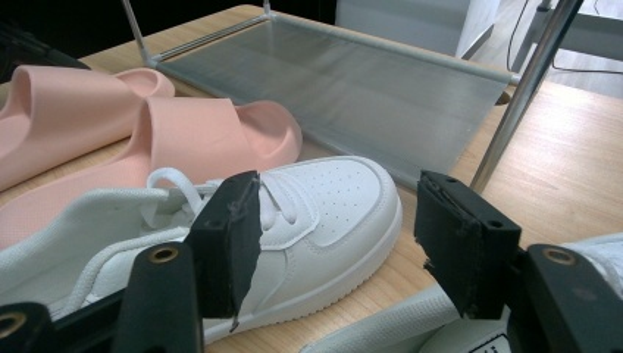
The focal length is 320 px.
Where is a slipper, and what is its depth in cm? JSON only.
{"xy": [69, 111], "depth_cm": 30.3}
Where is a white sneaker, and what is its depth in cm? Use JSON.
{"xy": [329, 202], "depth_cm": 19.7}
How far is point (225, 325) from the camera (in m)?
0.182
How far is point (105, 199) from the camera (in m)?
0.153
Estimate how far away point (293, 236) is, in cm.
17.3
